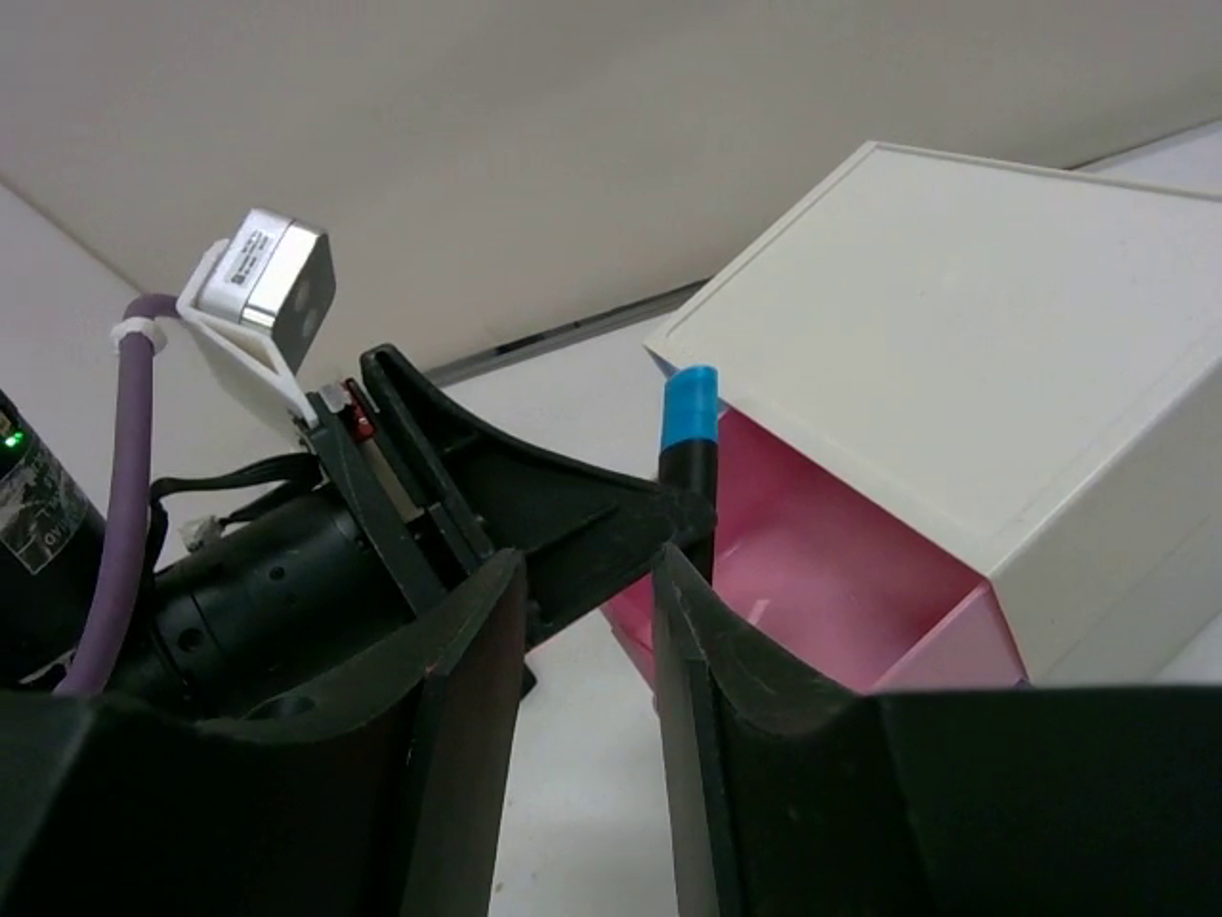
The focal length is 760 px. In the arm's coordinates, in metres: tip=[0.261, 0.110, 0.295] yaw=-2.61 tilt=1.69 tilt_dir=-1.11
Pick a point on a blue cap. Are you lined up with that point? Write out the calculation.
Blue cap: pixel (690, 405)
Spot straight below the gripper: (805, 784)
Error right in the image ≈ 0.001 m
Error up in the image ≈ 0.116 m
Image right, in the arm's axes = (cos(yaw), sin(yaw)) = (cos(-2.61), sin(-2.61)) = (-0.862, -0.507)
Image up, in the arm's axes = (-sin(yaw), cos(yaw)) = (0.507, -0.862)
Move = error right × image right + error up × image up = 0.001 × (-0.862, -0.507) + 0.116 × (0.507, -0.862) = (0.058, -0.100) m
Target = tip + move = (0.261, 0.110) + (0.058, -0.100) = (0.319, 0.010) m
Length of the move = √(0.058² + (-0.100)²) = 0.116 m
Lined up (within 0.02 m)? 0.116 ≥ 0.02, so no
